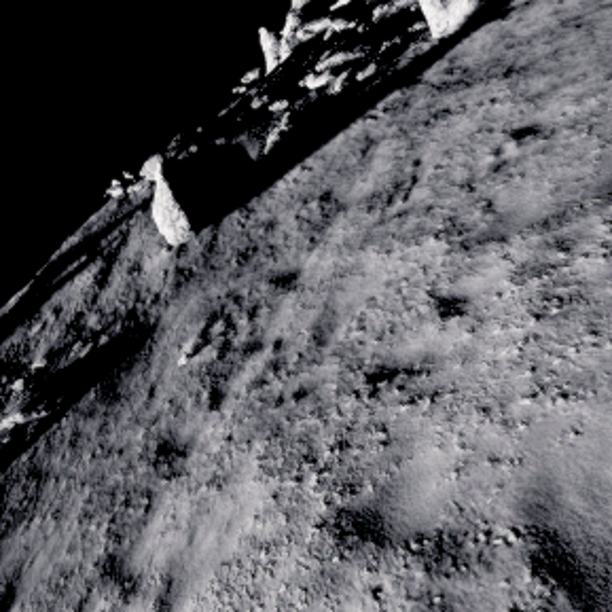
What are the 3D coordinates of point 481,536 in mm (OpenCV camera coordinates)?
(1096, 1464, 4184)

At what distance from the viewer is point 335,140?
18.0 metres

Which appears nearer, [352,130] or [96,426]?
[96,426]

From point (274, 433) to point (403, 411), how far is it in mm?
2009

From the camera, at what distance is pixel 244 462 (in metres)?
7.47

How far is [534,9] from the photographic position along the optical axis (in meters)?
16.6

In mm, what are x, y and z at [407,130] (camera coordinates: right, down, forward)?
(2046, -3540, 14867)

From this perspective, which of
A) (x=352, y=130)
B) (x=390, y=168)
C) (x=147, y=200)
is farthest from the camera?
(x=147, y=200)

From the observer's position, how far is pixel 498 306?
660 centimetres

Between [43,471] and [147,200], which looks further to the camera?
[147,200]

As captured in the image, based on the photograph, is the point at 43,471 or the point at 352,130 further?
the point at 352,130

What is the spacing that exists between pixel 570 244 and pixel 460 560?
3.61m

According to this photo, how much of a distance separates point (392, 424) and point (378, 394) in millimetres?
691

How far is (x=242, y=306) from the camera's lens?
12.6 meters

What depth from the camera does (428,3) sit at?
2064 centimetres

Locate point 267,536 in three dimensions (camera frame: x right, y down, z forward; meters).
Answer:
(-0.35, 2.07, 5.83)

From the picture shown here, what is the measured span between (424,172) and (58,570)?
8462 mm

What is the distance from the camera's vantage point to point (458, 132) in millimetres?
12346

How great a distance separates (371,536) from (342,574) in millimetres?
361

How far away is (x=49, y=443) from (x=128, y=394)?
203cm

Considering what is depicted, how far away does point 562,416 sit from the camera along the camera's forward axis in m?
4.67

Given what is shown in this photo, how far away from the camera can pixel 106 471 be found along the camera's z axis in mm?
10352

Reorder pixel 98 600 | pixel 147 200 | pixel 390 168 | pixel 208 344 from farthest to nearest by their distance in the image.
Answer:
1. pixel 147 200
2. pixel 390 168
3. pixel 208 344
4. pixel 98 600
